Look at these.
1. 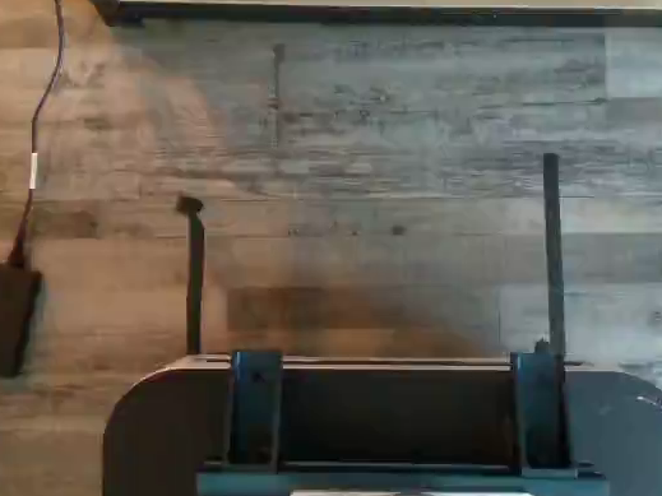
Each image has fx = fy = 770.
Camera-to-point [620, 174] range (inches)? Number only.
38.4
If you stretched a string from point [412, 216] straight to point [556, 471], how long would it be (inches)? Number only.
18.2
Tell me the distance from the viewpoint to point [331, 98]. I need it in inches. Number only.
39.0
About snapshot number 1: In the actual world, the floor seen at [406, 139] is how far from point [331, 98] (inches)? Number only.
4.3
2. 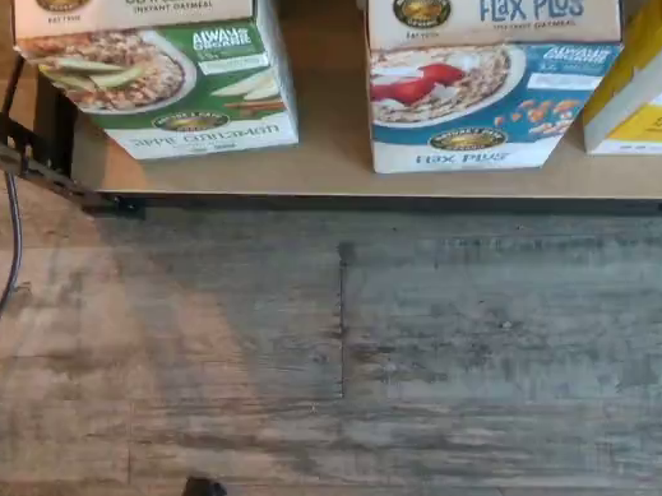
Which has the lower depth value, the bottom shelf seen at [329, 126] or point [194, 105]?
point [194, 105]
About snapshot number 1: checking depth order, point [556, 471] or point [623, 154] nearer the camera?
point [556, 471]
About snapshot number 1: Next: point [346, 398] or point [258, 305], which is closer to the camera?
point [346, 398]
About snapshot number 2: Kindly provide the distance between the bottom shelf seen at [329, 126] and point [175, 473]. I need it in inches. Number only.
12.2
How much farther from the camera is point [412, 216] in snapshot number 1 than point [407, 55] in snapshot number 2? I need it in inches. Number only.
23.8
